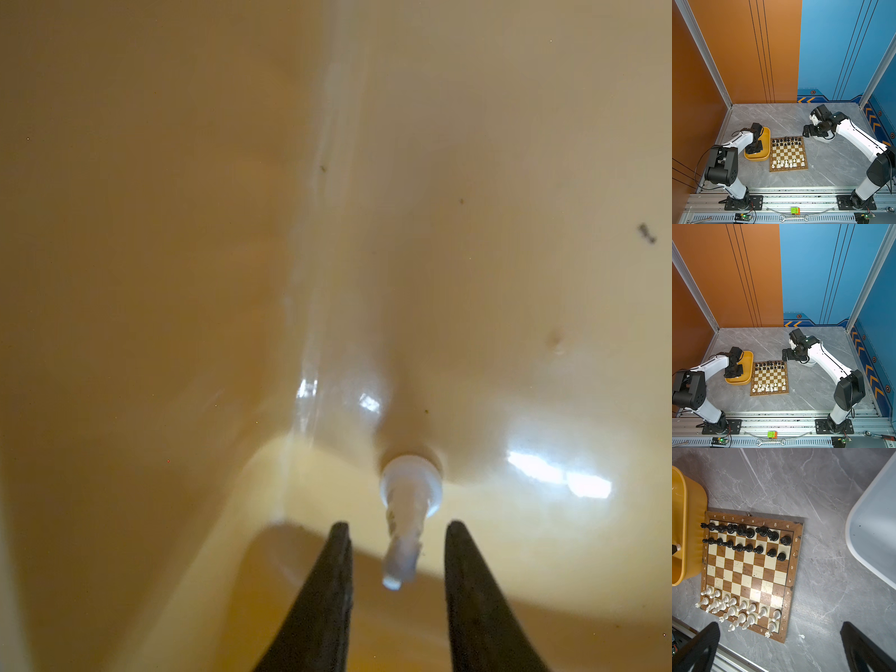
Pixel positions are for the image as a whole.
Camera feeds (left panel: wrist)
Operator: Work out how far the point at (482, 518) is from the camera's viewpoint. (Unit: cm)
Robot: 10.8 cm
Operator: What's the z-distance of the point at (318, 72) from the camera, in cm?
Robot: 8.2 cm
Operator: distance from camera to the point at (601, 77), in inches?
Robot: 2.7 in
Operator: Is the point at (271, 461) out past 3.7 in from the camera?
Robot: yes
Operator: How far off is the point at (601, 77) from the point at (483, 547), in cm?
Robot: 11.9 cm
